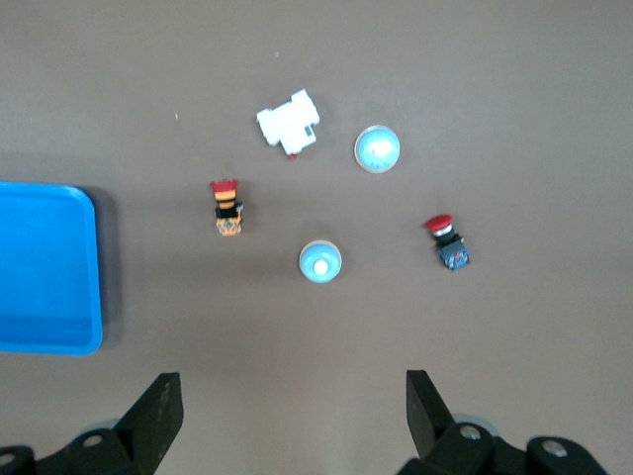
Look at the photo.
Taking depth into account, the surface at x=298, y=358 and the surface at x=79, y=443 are 54.0 cm apart.
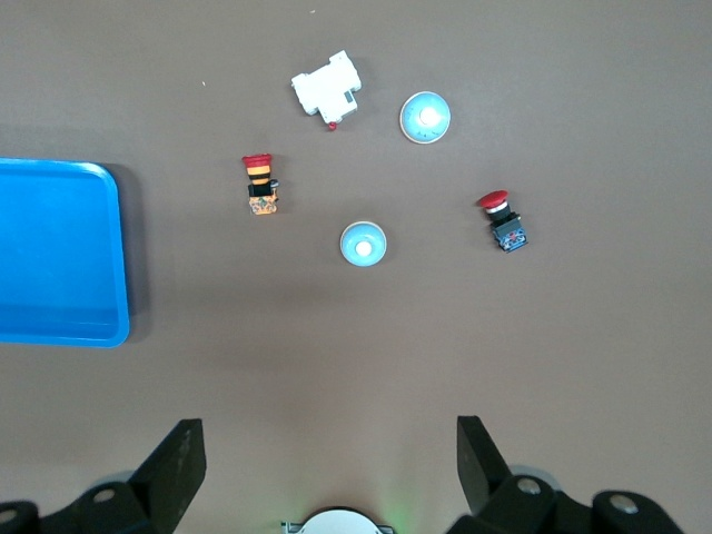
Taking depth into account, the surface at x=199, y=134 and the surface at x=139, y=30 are 14.4 cm apart.
